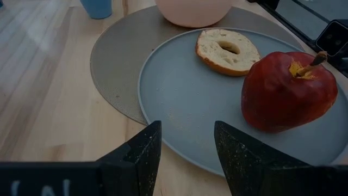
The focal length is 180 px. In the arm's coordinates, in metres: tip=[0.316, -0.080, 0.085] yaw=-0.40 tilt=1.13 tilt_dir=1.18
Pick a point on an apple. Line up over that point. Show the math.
Apple: at (285, 92)
Spot straight below the gripper: (187, 183)
Error right in the picture ≈ 0.081 m
Error up in the picture ≈ 0.044 m
Picture right, in the arm's axes = (cos(yaw), sin(yaw)) = (cos(-0.40), sin(-0.40)) = (0.921, -0.389)
Picture up, in the arm's axes = (-sin(yaw), cos(yaw)) = (0.389, 0.921)
Move = error right × picture right + error up × picture up = 0.081 × (0.921, -0.389) + 0.044 × (0.389, 0.921) = (0.092, 0.009) m
Target = tip + move = (0.316, -0.080) + (0.092, 0.009) = (0.408, -0.071) m
Length of the move = √(0.092² + 0.009²) = 0.092 m
Already lined up (within 0.02 m)? 0.092 ≥ 0.02, so no
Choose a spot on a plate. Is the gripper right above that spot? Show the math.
Plate: at (206, 98)
Spot straight below the gripper: (187, 183)
Error right in the picture ≈ 0.030 m
Error up in the picture ≈ 0.105 m
Picture right, in the arm's axes = (cos(yaw), sin(yaw)) = (cos(-0.40), sin(-0.40)) = (0.921, -0.389)
Picture up, in the arm's axes = (-sin(yaw), cos(yaw)) = (0.389, 0.921)
Move = error right × picture right + error up × picture up = 0.030 × (0.921, -0.389) + 0.105 × (0.389, 0.921) = (0.068, 0.085) m
Target = tip + move = (0.316, -0.080) + (0.068, 0.085) = (0.384, 0.005) m
Length of the move = √(0.068² + 0.085²) = 0.109 m
Lined up (within 0.02 m)? 0.109 ≥ 0.02, so no
